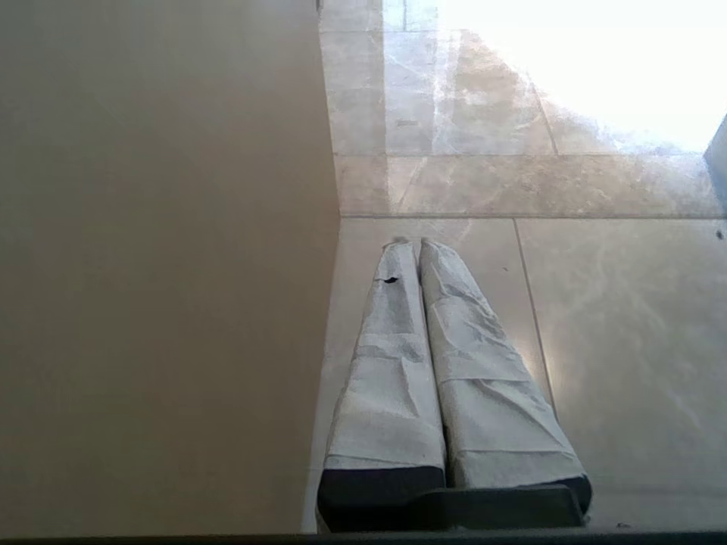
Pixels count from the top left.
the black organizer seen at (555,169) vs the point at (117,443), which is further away I don't see any black organizer in this image.
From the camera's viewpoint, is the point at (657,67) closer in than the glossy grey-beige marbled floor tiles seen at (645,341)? no
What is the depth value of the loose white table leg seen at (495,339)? There isn't a loose white table leg in this view.
